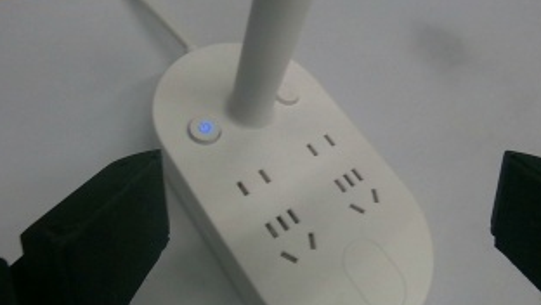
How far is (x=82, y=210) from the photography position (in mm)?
70

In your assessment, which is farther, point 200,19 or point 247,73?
point 200,19

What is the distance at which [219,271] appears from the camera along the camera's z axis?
19.1cm

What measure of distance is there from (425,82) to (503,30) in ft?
0.451

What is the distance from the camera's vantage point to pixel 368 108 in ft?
0.866

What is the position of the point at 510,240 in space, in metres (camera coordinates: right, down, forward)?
(0.056, 0.020, 0.084)

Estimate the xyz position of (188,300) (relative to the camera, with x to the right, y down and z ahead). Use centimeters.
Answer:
(-3.8, 7.0, 18.2)

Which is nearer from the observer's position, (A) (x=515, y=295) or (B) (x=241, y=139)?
(B) (x=241, y=139)

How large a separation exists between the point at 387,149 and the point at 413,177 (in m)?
0.025

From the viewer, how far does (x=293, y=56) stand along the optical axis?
27.4 centimetres

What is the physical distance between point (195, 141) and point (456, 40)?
26.5 centimetres

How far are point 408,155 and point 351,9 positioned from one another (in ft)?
0.465

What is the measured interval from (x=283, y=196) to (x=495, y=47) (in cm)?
28.0

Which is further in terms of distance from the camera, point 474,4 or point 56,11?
point 474,4

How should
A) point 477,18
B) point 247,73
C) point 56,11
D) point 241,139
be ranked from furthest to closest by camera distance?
point 477,18
point 56,11
point 241,139
point 247,73

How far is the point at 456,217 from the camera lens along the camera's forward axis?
0.770 ft

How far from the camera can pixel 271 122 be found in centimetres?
20.2

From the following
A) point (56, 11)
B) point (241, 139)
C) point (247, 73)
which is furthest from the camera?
point (56, 11)

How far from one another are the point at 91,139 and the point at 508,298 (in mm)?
256

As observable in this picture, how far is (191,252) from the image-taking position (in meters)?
0.192

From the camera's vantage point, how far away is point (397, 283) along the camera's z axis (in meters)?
0.173

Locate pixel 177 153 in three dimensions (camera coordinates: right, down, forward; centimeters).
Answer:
(-4.4, 0.0, 18.3)

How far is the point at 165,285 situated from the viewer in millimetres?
183
